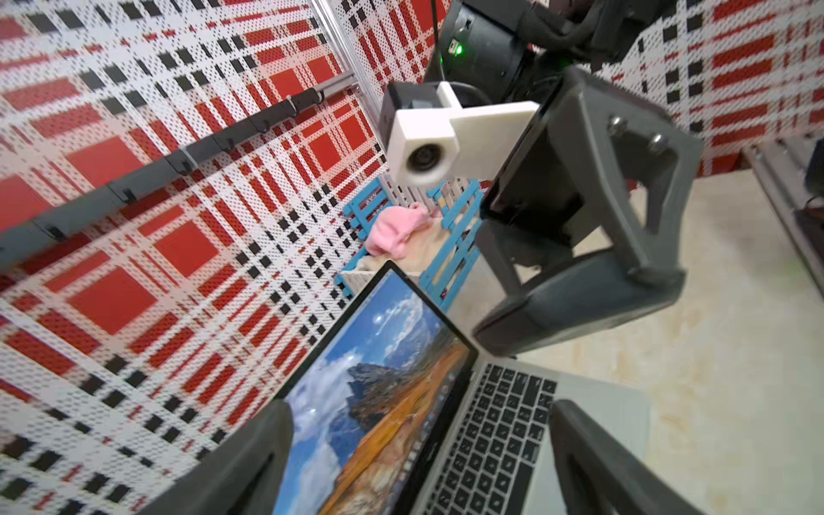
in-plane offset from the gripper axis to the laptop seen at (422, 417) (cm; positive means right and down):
0.8, 26.6
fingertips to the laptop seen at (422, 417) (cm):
32.6
